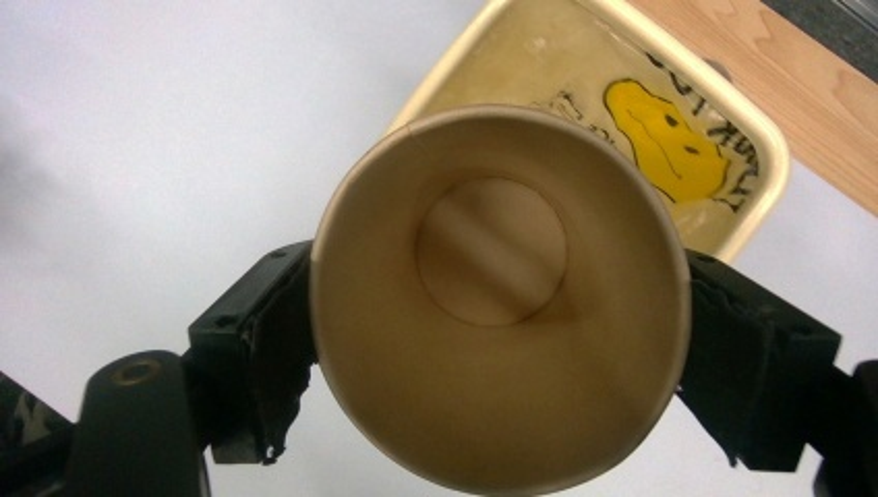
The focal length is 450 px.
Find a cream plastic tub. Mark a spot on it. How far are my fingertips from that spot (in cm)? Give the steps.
Where the fingertips would meet: pixel (473, 282), depth ≈ 11.2 cm
Cream plastic tub: pixel (572, 56), depth ≈ 24.9 cm
Forward = object depth - fingertip depth = 24.9 - 11.2 = 13.7 cm
Right of the fingertips ≈ 6.6 cm
Down from the fingertips ≈ -11.6 cm
Distance = √(forward² + right² + down²) = √(13.7² + 6.6² + (-11.6)²) = 19.1 cm
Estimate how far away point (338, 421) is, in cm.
35.1
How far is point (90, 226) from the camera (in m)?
0.35
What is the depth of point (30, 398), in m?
0.37
